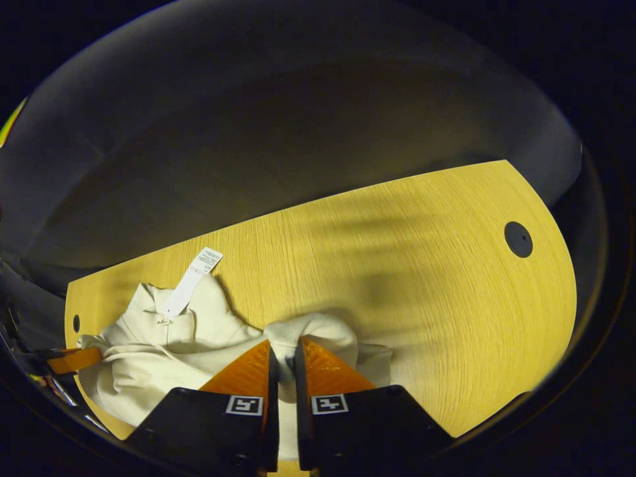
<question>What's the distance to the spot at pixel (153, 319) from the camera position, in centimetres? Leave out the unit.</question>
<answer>20</answer>
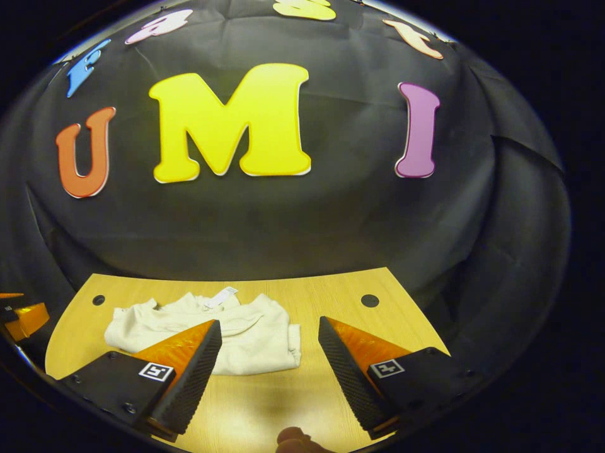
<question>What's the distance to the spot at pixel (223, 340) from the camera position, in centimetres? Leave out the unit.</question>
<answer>37</answer>
